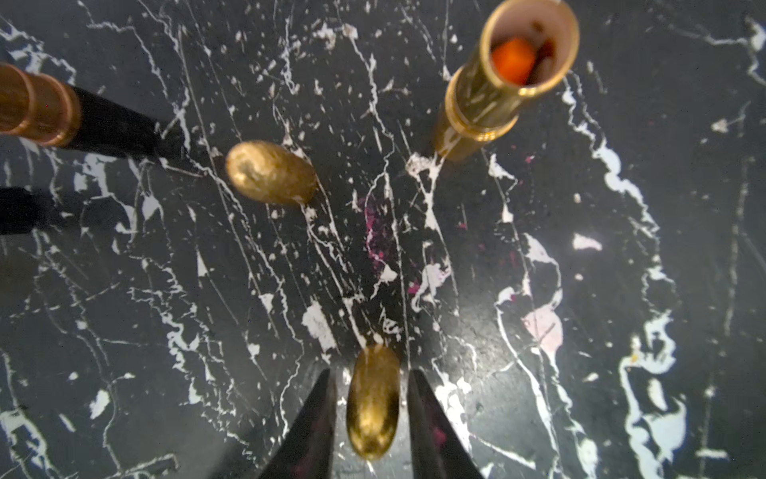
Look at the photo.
my fingertips and the black-and-copper tube seen at [62, 112]: how far apart?
~13.2cm
Relative to the gripper, how far over to the left or right is the uncapped lipstick seen at [498, 91]?
Right: 2.5cm
